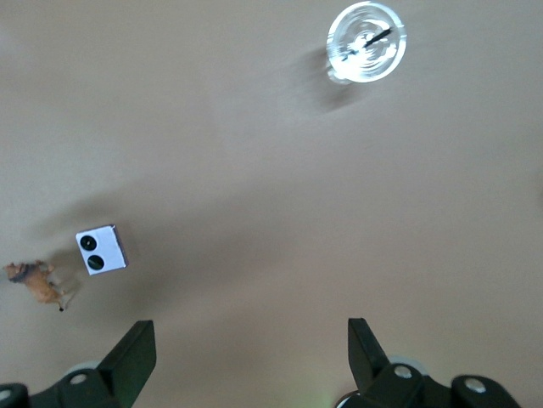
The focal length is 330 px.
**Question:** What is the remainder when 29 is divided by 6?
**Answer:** The remainder is 5.

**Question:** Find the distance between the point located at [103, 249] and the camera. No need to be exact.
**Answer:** 610 mm.

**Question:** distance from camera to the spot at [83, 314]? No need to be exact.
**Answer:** 659 mm.

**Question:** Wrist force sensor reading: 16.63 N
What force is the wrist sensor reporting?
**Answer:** The wrist sensor is reporting 16.63 N.

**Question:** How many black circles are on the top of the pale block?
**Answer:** There are two black circles on it.

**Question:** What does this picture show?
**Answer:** A robot gripper's dark fingers are at the bottom edge, above a plain greyish-beige surface holding a clear glass vessel, a small pale block and a brown animal figurine.

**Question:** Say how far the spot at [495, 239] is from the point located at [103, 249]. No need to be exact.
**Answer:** 734 mm.

